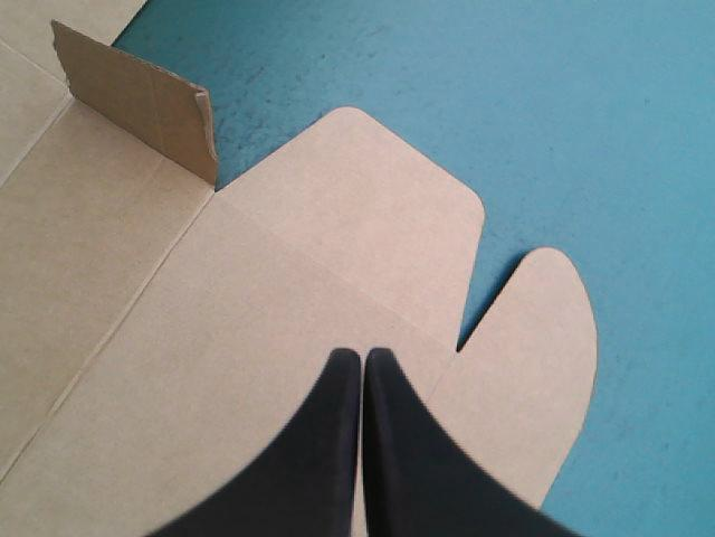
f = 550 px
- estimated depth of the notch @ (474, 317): 366 millimeters
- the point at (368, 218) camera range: 358 millimeters
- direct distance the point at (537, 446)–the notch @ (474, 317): 94 millimeters
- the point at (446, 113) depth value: 378 millimeters
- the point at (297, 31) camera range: 361 millimeters
